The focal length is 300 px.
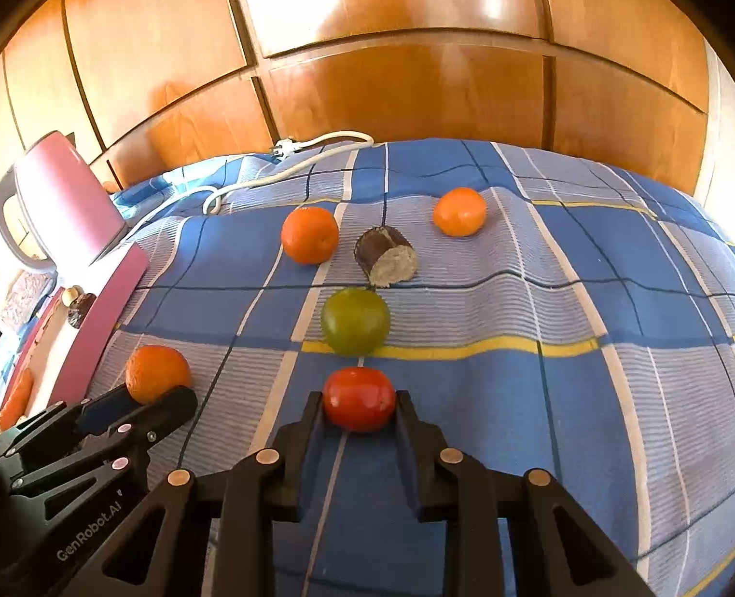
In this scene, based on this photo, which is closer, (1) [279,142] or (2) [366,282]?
(2) [366,282]

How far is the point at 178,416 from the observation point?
4.51 inches

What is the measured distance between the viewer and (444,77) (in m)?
0.29

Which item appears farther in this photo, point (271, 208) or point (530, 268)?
point (271, 208)

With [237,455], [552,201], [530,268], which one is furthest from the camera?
[552,201]

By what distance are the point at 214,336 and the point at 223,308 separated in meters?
0.02

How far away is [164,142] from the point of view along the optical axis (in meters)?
0.37

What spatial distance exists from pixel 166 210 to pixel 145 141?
194 mm

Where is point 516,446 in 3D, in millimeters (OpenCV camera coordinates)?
(61, 58, 98)

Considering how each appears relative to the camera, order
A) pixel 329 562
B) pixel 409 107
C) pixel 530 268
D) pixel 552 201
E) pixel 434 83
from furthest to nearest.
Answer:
pixel 409 107 > pixel 434 83 > pixel 552 201 > pixel 530 268 > pixel 329 562

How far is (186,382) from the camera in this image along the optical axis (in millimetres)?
132

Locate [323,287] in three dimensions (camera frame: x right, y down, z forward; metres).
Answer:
(-0.028, -0.007, 0.186)

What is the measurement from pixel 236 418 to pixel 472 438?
10.9 centimetres

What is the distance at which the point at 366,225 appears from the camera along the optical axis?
0.22m

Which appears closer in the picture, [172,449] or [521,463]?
[521,463]

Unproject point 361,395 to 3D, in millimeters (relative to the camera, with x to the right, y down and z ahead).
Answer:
(-2, 35, 104)

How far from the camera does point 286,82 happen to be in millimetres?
315

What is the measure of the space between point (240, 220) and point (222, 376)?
164mm

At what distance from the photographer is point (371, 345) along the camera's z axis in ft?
0.45

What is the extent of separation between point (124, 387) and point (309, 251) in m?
0.14

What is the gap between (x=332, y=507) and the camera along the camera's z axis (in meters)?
0.09

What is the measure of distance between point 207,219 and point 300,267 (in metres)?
0.14

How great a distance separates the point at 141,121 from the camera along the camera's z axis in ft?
1.10
